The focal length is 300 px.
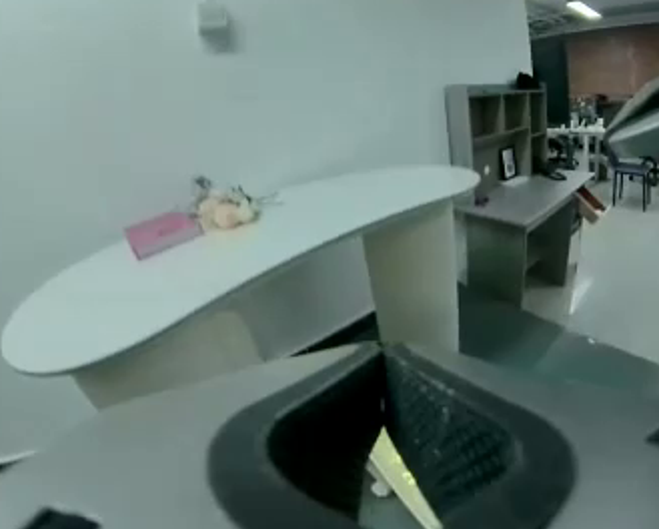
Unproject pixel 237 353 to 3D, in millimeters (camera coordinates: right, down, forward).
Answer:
(-196, 192, 657)

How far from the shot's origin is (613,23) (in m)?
2.85

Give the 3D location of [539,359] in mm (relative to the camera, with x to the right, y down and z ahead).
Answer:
(778, 404, 997)

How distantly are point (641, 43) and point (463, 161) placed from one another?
612.1 cm

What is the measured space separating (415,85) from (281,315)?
3.623 feet

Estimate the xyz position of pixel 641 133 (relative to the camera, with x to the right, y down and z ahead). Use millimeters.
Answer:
(235, -88, 140)

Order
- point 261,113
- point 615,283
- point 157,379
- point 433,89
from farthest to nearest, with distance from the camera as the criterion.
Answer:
1. point 615,283
2. point 433,89
3. point 261,113
4. point 157,379

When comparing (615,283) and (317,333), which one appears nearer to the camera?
(317,333)

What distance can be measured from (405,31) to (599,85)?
19.908ft

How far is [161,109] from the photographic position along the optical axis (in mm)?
758

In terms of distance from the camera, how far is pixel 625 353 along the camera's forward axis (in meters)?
0.84

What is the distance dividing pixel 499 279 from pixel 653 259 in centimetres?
157.6

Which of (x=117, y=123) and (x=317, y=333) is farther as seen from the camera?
(x=317, y=333)

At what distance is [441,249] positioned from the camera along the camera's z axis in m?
0.79

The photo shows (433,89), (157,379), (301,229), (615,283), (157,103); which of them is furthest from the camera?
(615,283)

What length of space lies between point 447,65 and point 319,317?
4.260 ft

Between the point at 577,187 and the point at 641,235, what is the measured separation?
1427mm

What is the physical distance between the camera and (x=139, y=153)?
0.78 metres

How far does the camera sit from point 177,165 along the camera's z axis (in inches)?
32.99

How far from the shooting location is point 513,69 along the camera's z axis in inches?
54.18

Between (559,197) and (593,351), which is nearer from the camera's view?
(593,351)

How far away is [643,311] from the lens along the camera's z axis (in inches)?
49.45

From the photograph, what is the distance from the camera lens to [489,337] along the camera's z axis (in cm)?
117.5
